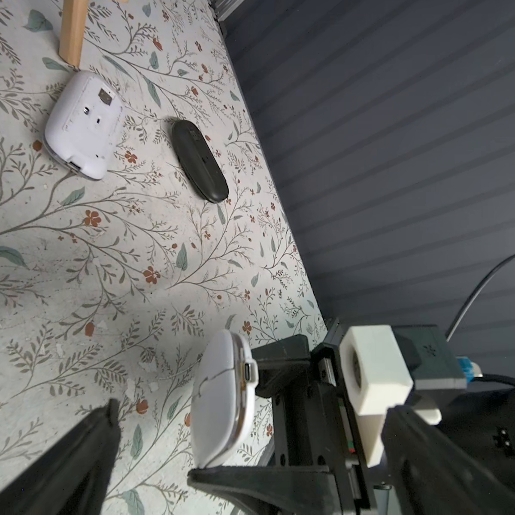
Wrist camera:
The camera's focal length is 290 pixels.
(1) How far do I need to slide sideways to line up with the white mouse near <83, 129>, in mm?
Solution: Left: 142mm
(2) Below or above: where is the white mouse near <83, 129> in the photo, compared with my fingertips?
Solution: Above
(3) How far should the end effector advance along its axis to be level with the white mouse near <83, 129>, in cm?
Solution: 20.8cm
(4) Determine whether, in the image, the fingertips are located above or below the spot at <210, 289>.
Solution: Below
